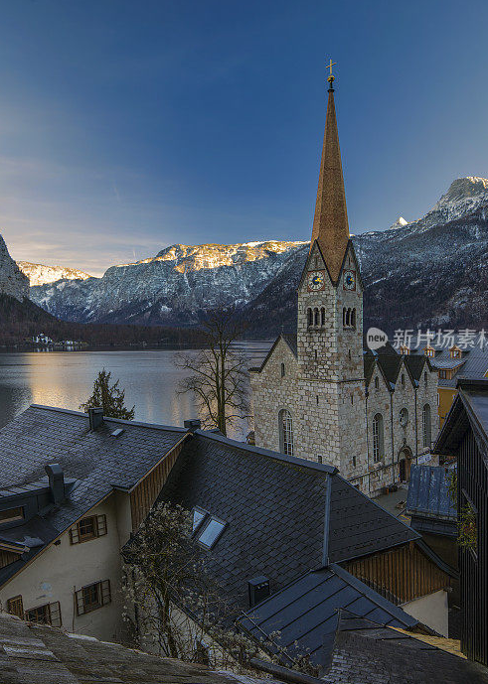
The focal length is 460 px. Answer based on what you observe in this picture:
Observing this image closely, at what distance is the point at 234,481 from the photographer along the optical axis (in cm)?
1277

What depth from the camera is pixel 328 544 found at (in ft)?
31.9

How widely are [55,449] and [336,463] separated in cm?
1426

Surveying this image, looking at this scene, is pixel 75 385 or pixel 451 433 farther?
pixel 75 385

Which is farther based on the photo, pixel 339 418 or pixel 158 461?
pixel 339 418

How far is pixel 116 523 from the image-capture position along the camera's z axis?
14.2m

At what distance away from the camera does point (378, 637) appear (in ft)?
22.0

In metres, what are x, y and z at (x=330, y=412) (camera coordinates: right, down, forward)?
(4.66, 3.82, 24.75)

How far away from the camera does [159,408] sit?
53773 mm

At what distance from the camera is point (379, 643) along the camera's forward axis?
21.1 feet

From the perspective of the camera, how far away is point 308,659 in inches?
279

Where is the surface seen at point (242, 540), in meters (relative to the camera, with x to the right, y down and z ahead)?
(-0.04, 4.71, 10.92)

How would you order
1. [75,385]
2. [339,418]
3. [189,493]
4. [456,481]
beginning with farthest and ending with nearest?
[75,385] > [339,418] > [189,493] > [456,481]

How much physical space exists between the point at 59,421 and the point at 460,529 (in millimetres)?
15834

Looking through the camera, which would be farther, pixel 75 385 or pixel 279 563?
pixel 75 385

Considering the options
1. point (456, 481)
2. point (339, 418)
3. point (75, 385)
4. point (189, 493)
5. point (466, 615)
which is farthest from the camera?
point (75, 385)

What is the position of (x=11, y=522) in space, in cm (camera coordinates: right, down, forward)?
(-644, 502, 1287)

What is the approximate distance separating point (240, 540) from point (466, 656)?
203 inches

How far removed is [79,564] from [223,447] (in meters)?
5.18

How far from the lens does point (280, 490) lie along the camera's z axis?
11555 mm

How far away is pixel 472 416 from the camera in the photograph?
6.39m

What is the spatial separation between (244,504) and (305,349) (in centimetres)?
1516

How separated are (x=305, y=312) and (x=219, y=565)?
57.4 feet
